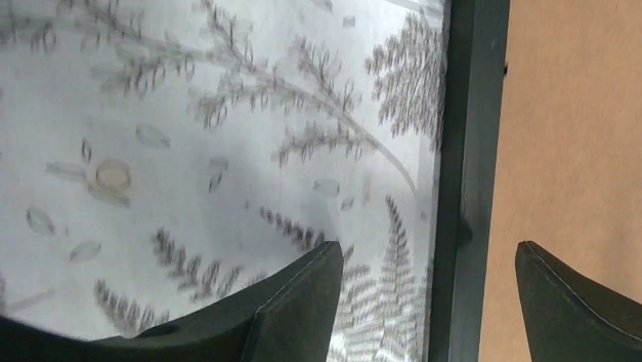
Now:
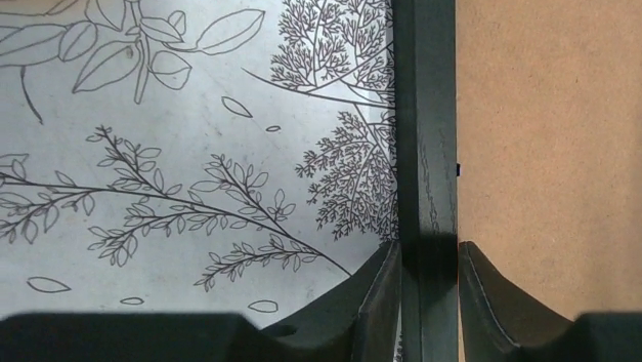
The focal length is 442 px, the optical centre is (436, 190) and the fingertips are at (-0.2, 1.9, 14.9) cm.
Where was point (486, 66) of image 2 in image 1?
out of view
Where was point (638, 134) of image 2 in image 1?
out of view
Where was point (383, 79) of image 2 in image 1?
out of view
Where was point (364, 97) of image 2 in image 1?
[428, 4]
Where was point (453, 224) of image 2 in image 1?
[495, 123]
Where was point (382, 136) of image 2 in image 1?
[440, 43]
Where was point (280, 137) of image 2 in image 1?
[354, 31]
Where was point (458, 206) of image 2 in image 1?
[501, 107]
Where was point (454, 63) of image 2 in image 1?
out of view
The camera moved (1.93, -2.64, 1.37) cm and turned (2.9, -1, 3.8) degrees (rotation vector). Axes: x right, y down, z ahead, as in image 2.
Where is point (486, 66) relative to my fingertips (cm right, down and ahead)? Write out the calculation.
In image 1: out of view, so can't triangulate
Depth ≈ 15.8 cm
Right of the camera = (x − centre x) × depth / focal length = (486 − 436) × 15.8 / 442 = 1.8 cm
Down from the camera = (y − centre y) × depth / focal length = (66 − 190) × 15.8 / 442 = -4.4 cm
From the fingertips = (right, down, depth) − fingertips = (1.8, -4.4, 15.8) − (-0.2, 1.9, 14.9) = (2.0, -6.3, 0.9) cm
Between the fingers? no
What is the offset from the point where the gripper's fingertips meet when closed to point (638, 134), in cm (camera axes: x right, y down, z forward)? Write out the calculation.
In image 1: out of view, so can't triangulate
Depth ≈ 20.2 cm
Right of the camera = (x − centre x) × depth / focal length = (638 − 436) × 20.2 / 442 = 9.2 cm
Down from the camera = (y − centre y) × depth / focal length = (134 − 190) × 20.2 / 442 = -2.6 cm
From the fingertips = (right, down, depth) − fingertips = (9.2, -2.6, 20.2) − (-0.2, 1.9, 14.9) = (9.4, -4.5, 5.3) cm
Between the fingers? no
